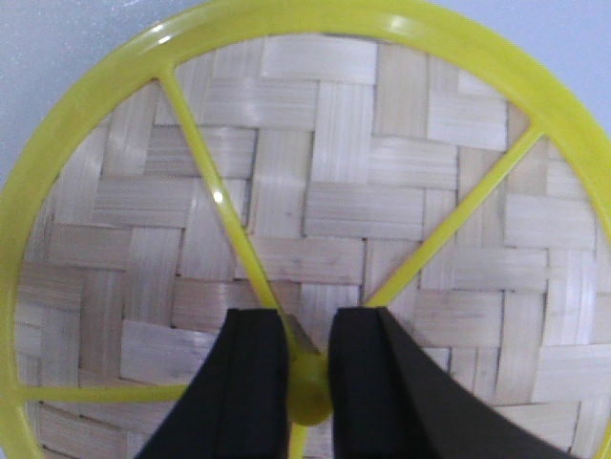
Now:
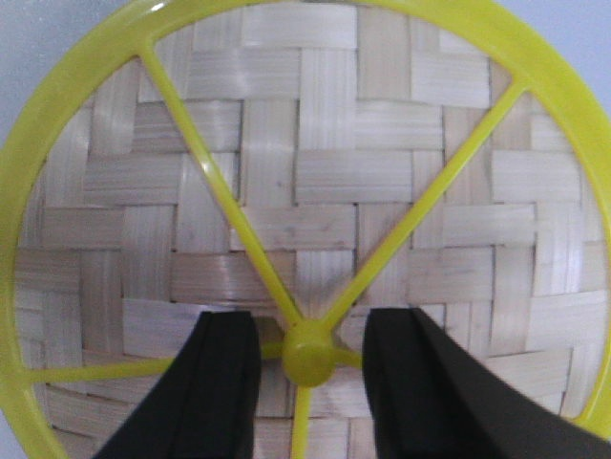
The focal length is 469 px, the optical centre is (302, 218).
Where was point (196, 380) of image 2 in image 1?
on the gripper
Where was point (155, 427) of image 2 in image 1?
on the gripper
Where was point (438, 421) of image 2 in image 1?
on the gripper
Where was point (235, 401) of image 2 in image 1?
on the gripper
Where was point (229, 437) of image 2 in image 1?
on the gripper
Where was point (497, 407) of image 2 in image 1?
on the gripper
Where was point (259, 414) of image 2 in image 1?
out of view
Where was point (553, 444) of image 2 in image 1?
on the gripper
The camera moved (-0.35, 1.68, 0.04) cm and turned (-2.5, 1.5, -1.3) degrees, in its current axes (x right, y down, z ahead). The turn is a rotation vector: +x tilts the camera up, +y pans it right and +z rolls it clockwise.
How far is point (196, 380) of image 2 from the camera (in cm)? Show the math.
Match in image 1: it moves with the camera, so can't triangulate
Estimated depth ≈ 8.7 cm
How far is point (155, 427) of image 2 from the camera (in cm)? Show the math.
Match in image 1: it moves with the camera, so can't triangulate
Estimated depth ≈ 7.5 cm
